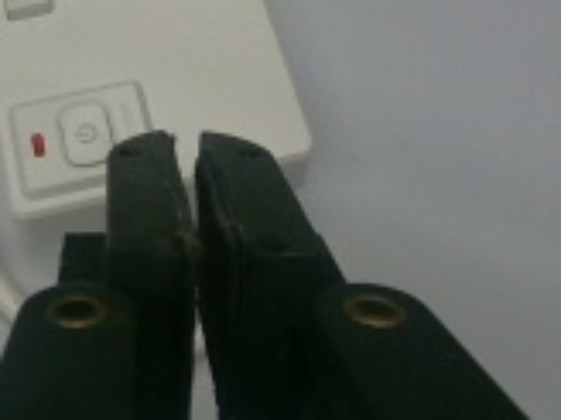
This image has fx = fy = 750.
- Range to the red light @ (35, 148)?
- about 0.194 m
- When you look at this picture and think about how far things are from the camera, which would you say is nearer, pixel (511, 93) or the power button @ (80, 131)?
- the power button @ (80, 131)
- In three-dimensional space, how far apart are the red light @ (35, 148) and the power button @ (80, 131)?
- about 0.013 m
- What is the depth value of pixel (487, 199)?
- about 0.237 m
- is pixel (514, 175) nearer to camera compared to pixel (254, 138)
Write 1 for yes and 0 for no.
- 0
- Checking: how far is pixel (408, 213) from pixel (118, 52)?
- about 0.097 m
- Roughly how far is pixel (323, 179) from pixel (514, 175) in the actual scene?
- about 0.056 m
